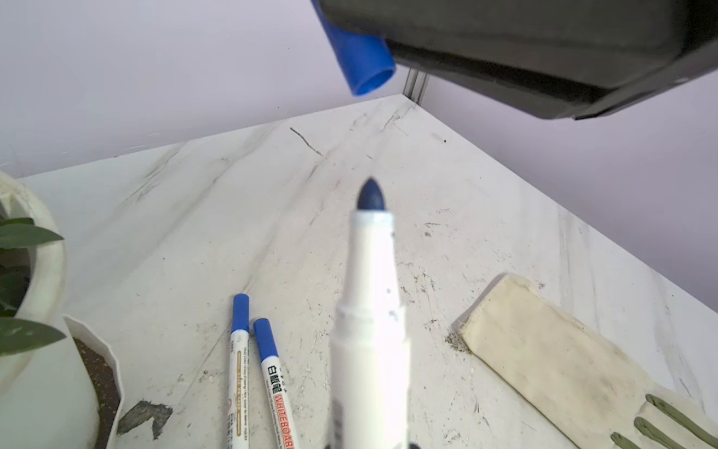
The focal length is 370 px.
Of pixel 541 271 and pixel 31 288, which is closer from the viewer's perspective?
pixel 31 288

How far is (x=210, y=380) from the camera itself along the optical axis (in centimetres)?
27.1

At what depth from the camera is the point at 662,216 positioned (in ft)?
1.738

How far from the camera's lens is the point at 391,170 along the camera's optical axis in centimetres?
52.9

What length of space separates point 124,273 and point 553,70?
344mm

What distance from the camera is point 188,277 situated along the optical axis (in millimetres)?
331

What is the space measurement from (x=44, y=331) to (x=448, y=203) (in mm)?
443

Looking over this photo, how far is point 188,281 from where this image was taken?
328mm

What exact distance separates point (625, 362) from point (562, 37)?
39.2 cm

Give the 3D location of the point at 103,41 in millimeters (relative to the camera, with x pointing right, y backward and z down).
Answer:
(-245, -383, -162)

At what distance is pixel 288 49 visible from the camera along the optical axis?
0.528 metres

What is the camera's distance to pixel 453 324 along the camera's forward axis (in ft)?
1.165

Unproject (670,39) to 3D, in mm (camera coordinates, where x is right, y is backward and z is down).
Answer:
(62, -74, -34)

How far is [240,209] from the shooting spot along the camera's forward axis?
40.5cm

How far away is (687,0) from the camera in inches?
2.87

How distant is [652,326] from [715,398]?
0.086m

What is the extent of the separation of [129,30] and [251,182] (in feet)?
0.573

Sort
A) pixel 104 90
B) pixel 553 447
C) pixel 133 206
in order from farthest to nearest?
pixel 104 90 > pixel 133 206 > pixel 553 447

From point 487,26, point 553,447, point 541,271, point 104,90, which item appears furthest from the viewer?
point 541,271

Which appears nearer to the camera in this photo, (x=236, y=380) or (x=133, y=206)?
(x=236, y=380)

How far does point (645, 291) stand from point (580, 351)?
0.195 metres

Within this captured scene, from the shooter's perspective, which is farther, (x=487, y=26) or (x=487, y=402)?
(x=487, y=402)

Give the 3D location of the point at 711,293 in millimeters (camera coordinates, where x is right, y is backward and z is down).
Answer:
(514, -510, 95)
